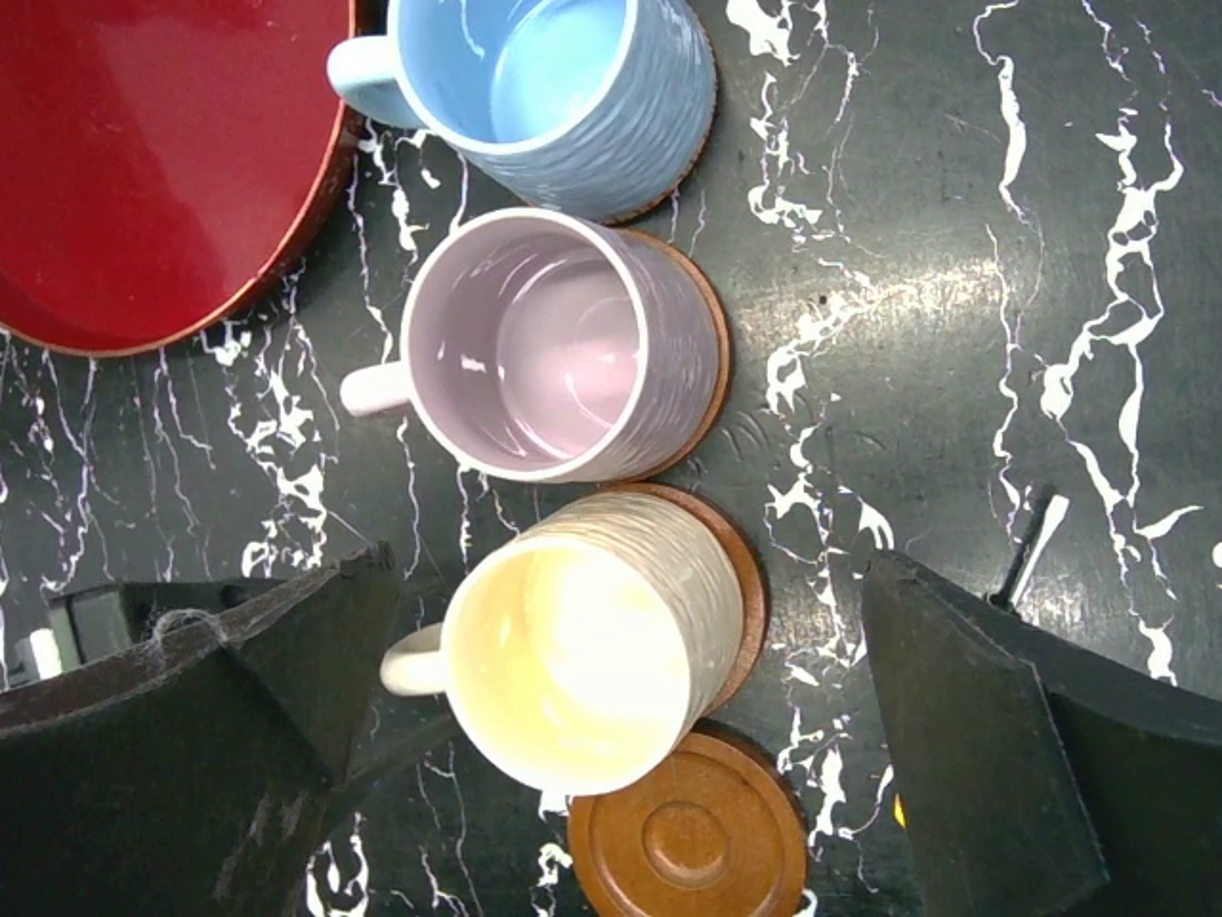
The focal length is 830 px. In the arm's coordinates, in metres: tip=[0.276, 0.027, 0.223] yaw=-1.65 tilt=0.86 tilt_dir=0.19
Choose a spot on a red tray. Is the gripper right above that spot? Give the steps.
Red tray: at (115, 138)
Spot straight below the gripper: (789, 484)
Gap right in the picture ≈ -0.350 m
Gap up in the picture ≈ 0.178 m
Picture right, in the arm's axes = (cos(yaw), sin(yaw)) = (cos(-1.65), sin(-1.65)) = (-0.079, -0.997)
Picture up, in the arm's axes = (-sin(yaw), cos(yaw)) = (0.997, -0.079)
Move = gap right · picture right + gap up · picture up = -0.350 · (-0.079, -0.997) + 0.178 · (0.997, -0.079) = (0.205, 0.335) m
Goal = tip + move = (0.276, 0.027) + (0.205, 0.335) = (0.481, 0.362) m
Distance to move = √(0.205² + 0.335²) = 0.393 m
Lined up (within 0.02 m)? 0.393 ≥ 0.02, so no
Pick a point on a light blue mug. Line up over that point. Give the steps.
Light blue mug: at (560, 86)
Spot straight below the gripper: (789, 484)
Gap right in the picture ≈ -0.089 m
Gap up in the picture ≈ 0.164 m
Picture right, in the arm's axes = (cos(yaw), sin(yaw)) = (cos(-1.65), sin(-1.65)) = (-0.079, -0.997)
Picture up, in the arm's axes = (-sin(yaw), cos(yaw)) = (0.997, -0.079)
Move = gap right · picture right + gap up · picture up = -0.089 · (-0.079, -0.997) + 0.164 · (0.997, -0.079) = (0.171, 0.076) m
Goal = tip + move = (0.276, 0.027) + (0.171, 0.076) = (0.447, 0.103) m
Distance to move = √(0.171² + 0.076²) = 0.187 m
Lined up before the move (within 0.02 m)? 0.187 ≥ 0.02, so no
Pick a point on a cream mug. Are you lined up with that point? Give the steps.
Cream mug: at (583, 654)
Spot straight below the gripper: (789, 484)
Gap right in the picture ≈ -0.068 m
Gap up in the picture ≈ -0.060 m
Picture right, in the arm's axes = (cos(yaw), sin(yaw)) = (cos(-1.65), sin(-1.65)) = (-0.079, -0.997)
Picture up, in the arm's axes = (-sin(yaw), cos(yaw)) = (0.997, -0.079)
Move = gap right · picture right + gap up · picture up = -0.068 · (-0.079, -0.997) + (-0.060) · (0.997, -0.079) = (-0.054, 0.073) m
Goal = tip + move = (0.276, 0.027) + (-0.054, 0.073) = (0.222, 0.100) m
Distance to move = √((-0.054)² + 0.073²) = 0.091 m
Lined up (within 0.02 m)? 0.091 ≥ 0.02, so no
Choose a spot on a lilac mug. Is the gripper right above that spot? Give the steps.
Lilac mug: at (560, 367)
Spot straight below the gripper: (789, 484)
Gap right in the picture ≈ -0.093 m
Gap up in the picture ≈ 0.050 m
Picture right, in the arm's axes = (cos(yaw), sin(yaw)) = (cos(-1.65), sin(-1.65)) = (-0.079, -0.997)
Picture up, in the arm's axes = (-sin(yaw), cos(yaw)) = (0.997, -0.079)
Move = gap right · picture right + gap up · picture up = -0.093 · (-0.079, -0.997) + 0.050 · (0.997, -0.079) = (0.057, 0.089) m
Goal = tip + move = (0.276, 0.027) + (0.057, 0.089) = (0.333, 0.116) m
Distance to move = √(0.057² + 0.089²) = 0.106 m
Lined up (within 0.02 m)? 0.106 ≥ 0.02, so no
